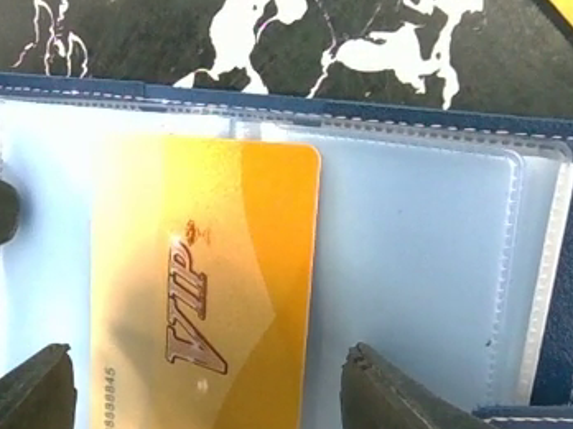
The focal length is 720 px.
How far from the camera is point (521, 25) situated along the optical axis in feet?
0.451

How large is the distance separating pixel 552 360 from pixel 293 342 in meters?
0.049

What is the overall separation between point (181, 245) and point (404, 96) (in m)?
0.055

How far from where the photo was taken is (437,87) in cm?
14.4

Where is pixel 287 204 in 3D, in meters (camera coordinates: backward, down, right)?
(-0.144, -0.002, 0.000)

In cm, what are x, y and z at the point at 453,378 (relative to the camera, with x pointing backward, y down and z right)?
(-14.1, 3.2, 3.2)

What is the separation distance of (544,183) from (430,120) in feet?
0.077

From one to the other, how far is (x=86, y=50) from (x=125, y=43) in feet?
0.037

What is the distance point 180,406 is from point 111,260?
0.121 feet

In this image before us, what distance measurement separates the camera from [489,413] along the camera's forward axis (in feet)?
0.431

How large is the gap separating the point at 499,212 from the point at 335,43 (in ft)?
0.155

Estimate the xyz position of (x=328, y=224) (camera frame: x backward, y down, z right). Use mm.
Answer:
(-146, 2, 8)

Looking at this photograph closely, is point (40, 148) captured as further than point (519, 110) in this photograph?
Yes

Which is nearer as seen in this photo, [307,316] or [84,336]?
[307,316]

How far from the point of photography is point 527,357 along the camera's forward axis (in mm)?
135

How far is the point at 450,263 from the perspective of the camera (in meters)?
0.138

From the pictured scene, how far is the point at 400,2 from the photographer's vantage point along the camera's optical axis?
0.144 m

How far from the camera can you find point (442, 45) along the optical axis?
0.142 meters

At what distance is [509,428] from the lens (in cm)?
12.9

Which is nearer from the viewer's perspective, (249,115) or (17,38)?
(249,115)

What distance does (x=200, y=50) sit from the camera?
0.159 metres
